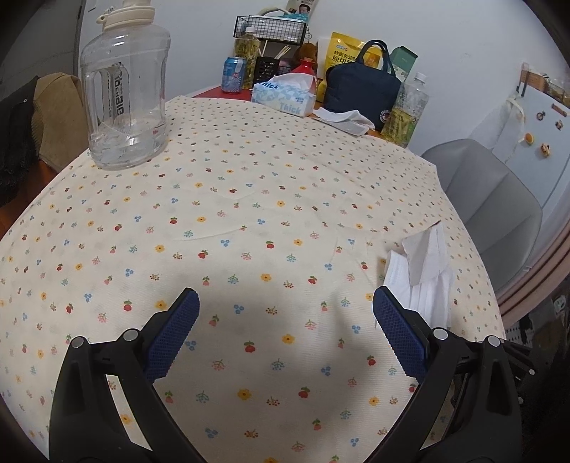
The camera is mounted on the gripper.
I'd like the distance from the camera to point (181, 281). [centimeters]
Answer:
I'd estimate 14.2 cm.
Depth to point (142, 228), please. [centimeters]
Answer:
The depth is 16.3 cm.
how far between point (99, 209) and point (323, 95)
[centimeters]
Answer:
69.5 cm
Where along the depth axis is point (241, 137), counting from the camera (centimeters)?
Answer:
Depth: 31.9 cm.
